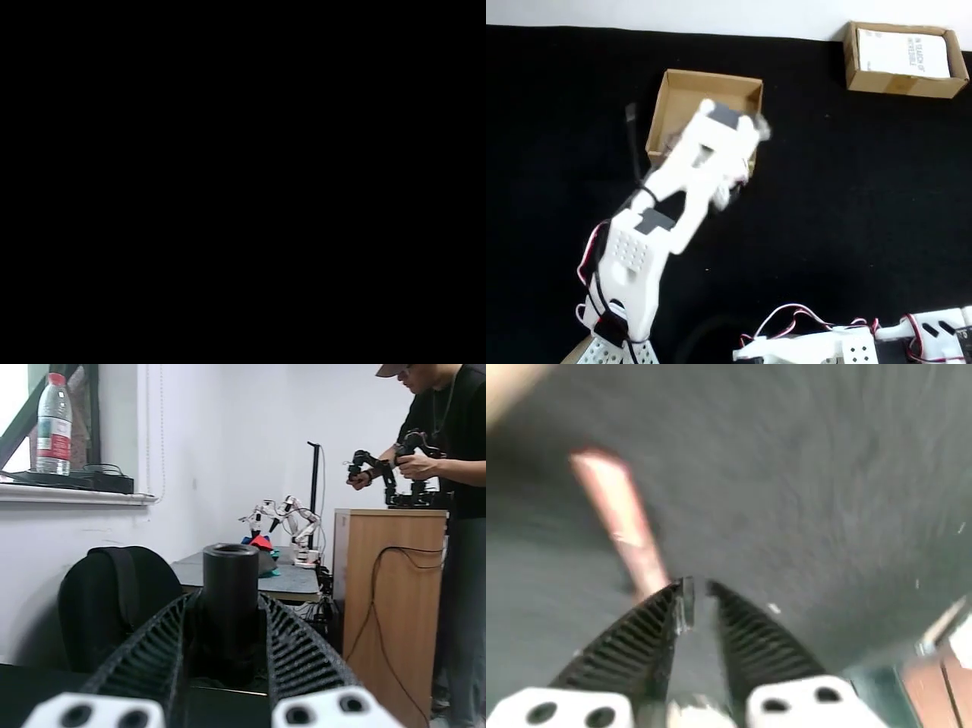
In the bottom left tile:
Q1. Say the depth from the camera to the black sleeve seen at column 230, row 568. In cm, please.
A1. 12 centimeters

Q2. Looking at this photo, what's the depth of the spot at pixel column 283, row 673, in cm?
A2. 9 centimeters

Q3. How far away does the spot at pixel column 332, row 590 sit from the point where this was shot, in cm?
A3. 151 centimeters

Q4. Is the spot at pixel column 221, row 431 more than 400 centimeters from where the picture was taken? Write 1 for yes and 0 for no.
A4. 0

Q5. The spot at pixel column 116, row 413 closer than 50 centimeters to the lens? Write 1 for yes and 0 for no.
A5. 0

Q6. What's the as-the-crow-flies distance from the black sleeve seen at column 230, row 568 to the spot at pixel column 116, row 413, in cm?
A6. 116 centimeters

